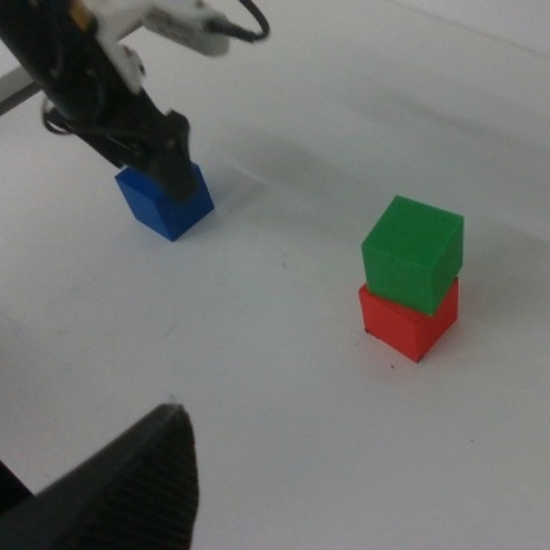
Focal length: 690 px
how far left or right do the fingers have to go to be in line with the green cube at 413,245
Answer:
right: 0.021 m
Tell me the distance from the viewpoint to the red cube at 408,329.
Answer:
0.470 m
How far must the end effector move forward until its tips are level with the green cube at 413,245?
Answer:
0.308 m
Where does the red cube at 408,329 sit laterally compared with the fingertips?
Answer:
right: 0.020 m
